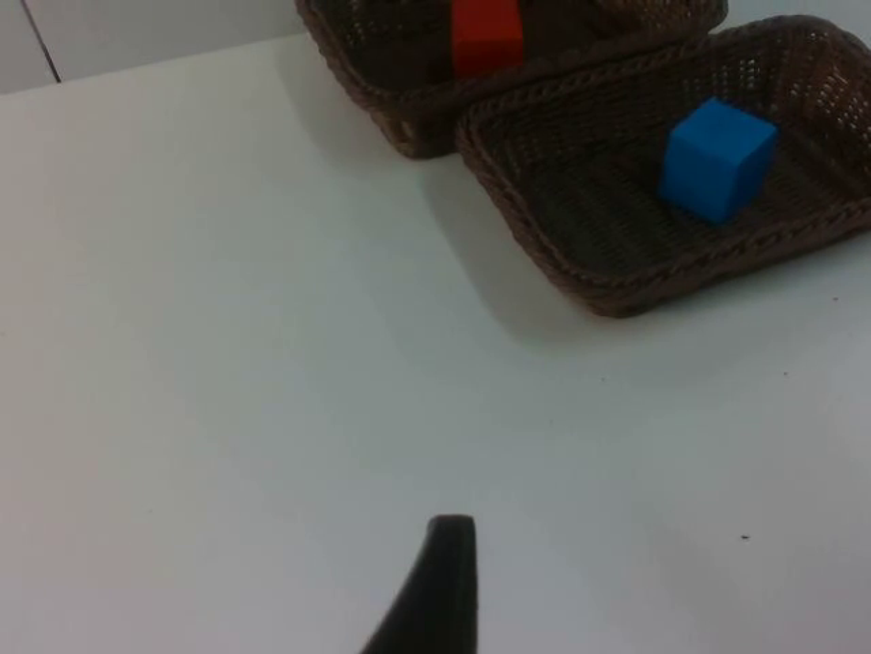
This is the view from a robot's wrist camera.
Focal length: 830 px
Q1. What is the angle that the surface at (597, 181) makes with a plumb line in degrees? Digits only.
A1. 90

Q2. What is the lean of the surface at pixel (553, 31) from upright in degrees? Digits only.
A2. 90

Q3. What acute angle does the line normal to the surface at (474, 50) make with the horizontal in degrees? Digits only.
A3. 4

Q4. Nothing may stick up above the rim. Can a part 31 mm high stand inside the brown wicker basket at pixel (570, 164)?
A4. yes

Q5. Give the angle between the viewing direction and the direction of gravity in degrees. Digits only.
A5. 41

